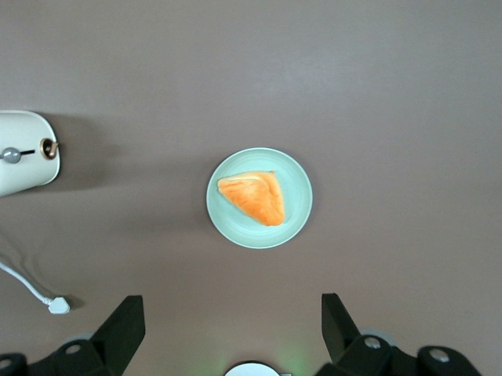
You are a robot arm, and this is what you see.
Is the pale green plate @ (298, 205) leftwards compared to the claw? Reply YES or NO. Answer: NO
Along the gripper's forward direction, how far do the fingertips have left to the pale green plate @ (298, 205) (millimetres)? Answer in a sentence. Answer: The approach depth from the fingertips to the pale green plate @ (298, 205) is about 433 mm.
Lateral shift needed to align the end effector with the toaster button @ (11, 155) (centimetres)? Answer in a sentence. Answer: Lining my fingers up with the toaster button @ (11, 155) takes a sideways move of 34 cm to the left.
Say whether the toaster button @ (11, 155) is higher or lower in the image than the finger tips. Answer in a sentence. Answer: In the image, the toaster button @ (11, 155) appears higher than the finger tips.
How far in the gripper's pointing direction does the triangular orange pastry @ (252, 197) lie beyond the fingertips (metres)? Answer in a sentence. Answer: The fingertips would come level with the triangular orange pastry @ (252, 197) after a forward move of 0.40 m.
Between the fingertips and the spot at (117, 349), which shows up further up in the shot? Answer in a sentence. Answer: The fingertips are further up in the shot.
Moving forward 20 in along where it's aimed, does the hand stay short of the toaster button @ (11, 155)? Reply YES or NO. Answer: NO
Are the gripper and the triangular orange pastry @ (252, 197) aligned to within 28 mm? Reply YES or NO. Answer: YES
